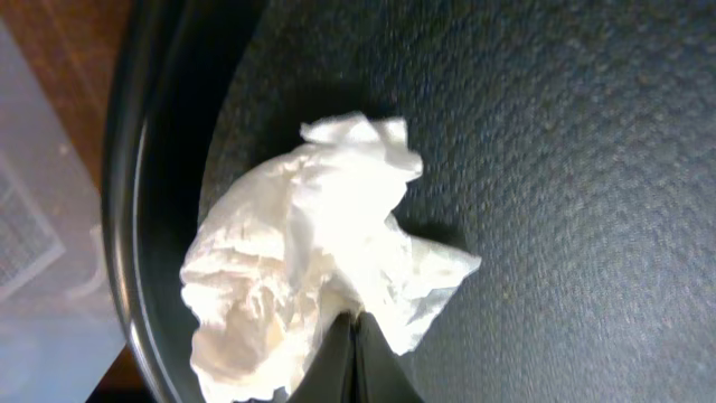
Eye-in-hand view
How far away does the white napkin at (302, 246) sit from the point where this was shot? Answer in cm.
9.6 cm

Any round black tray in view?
yes

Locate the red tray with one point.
not in frame

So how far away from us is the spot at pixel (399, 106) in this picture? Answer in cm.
9.2 cm

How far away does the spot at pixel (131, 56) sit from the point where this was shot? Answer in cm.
8.4 cm

